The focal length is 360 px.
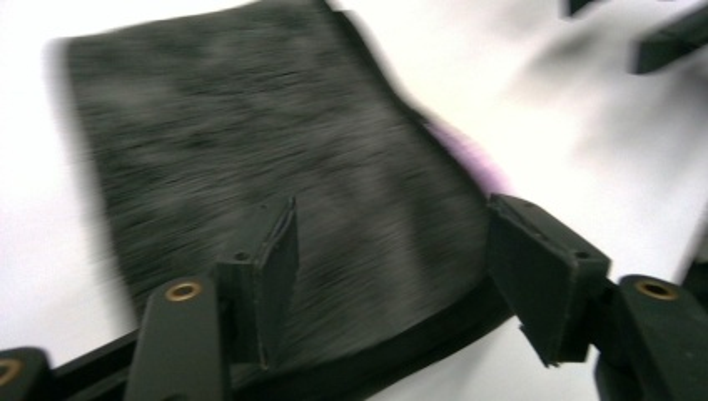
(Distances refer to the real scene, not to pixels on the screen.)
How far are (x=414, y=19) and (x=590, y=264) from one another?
235 millimetres

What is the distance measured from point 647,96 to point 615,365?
0.872ft

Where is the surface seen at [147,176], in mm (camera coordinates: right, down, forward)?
(-99, -12, 172)

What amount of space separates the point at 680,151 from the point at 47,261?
0.350m

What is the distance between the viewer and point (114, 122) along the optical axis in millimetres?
184

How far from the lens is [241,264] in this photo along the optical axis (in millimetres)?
69

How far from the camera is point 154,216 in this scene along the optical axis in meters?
0.163

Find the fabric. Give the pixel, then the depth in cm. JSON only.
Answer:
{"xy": [251, 167], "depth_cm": 18.1}

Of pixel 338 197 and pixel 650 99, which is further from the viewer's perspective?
pixel 650 99

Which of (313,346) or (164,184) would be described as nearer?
(313,346)

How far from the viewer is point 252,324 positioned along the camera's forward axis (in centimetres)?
6.9

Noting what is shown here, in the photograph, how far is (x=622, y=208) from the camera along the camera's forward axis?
0.203 metres

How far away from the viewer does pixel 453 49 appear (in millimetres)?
246

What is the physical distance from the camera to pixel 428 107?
21.9 centimetres

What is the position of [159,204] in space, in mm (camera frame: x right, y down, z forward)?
(-90, 2, 166)

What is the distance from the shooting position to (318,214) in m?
0.174

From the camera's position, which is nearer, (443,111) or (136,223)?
(136,223)

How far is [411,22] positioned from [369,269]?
18.3cm
